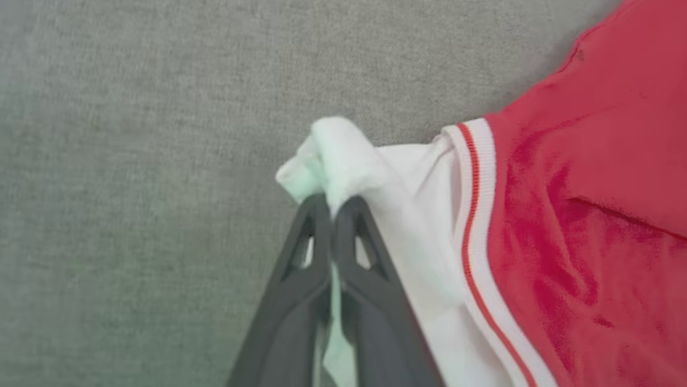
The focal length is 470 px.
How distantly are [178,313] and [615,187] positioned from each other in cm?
16.4

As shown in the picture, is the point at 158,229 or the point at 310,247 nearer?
the point at 310,247

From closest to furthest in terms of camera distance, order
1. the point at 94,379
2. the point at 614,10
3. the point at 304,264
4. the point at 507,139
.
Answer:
the point at 304,264
the point at 94,379
the point at 507,139
the point at 614,10

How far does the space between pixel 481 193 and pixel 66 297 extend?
13.0 centimetres

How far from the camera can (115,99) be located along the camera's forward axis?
0.146 metres

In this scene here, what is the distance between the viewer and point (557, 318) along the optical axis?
166mm

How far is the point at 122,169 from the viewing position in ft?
0.468

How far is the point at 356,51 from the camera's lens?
17.8 cm

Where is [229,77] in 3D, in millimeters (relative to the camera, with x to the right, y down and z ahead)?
(-39, -40, 160)

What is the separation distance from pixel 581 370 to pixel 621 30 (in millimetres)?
150

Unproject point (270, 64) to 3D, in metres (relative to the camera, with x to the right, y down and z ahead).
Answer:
(-0.026, -0.046, 0.165)

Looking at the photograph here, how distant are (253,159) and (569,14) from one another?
6.77 inches

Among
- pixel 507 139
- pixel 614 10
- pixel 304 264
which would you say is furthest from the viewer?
pixel 614 10

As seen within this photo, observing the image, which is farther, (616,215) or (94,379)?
(616,215)

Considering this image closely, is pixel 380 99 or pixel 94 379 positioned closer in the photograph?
pixel 94 379

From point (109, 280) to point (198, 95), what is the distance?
0.206ft

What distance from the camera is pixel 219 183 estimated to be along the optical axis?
0.151 m

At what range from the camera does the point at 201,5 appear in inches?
6.42

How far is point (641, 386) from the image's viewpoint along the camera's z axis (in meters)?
0.167

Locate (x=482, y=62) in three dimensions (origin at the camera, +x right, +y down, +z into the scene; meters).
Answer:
(0.059, -0.056, 0.195)

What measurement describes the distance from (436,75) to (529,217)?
6.5 cm

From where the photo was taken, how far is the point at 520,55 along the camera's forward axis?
202mm

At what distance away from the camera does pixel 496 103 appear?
0.190 m
